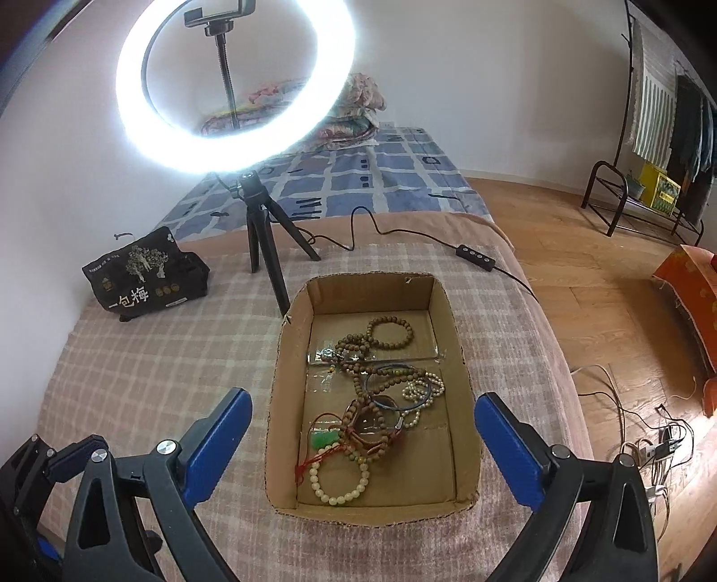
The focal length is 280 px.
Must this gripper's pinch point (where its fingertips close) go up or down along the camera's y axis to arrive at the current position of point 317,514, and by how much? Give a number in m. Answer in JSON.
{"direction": "down", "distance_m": 0.130}

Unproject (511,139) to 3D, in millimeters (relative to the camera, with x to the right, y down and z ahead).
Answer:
(906, -1035, 1241)

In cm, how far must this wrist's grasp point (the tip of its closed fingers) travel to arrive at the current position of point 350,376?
18.5

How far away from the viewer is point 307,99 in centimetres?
21.3

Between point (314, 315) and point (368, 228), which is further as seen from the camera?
point (368, 228)

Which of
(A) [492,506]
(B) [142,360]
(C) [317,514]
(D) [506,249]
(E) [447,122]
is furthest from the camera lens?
(E) [447,122]

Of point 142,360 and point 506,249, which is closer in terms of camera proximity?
point 142,360

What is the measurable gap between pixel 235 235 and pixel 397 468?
0.540 meters

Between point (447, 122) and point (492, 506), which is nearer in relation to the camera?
point (492, 506)

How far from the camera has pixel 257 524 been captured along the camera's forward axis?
7.93 inches

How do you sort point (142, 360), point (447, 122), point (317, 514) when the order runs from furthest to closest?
point (447, 122)
point (142, 360)
point (317, 514)

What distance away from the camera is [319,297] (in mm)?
355

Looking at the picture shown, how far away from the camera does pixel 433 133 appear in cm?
129.7

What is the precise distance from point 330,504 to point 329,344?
0.188 metres

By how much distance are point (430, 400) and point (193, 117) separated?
129.9 centimetres

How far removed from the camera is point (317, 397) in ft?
0.966

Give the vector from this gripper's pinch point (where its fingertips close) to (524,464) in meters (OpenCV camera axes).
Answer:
(0.048, 0.010, -0.066)

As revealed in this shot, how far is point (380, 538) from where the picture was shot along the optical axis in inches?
7.56

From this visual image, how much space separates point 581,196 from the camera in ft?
4.510

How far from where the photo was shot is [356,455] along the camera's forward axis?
240 mm

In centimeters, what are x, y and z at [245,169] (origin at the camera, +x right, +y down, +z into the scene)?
(-13.8, -17.0, 27.8)

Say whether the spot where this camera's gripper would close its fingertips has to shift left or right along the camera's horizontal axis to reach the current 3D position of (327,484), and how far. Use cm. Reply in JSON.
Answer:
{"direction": "left", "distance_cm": 3.3}

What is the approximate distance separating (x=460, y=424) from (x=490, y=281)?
0.251 metres

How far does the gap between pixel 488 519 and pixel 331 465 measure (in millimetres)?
170

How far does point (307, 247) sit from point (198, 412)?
0.301m

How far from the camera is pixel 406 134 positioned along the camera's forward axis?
44.06 inches

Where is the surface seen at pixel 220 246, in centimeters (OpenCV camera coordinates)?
(-29.8, -13.9, 52.3)
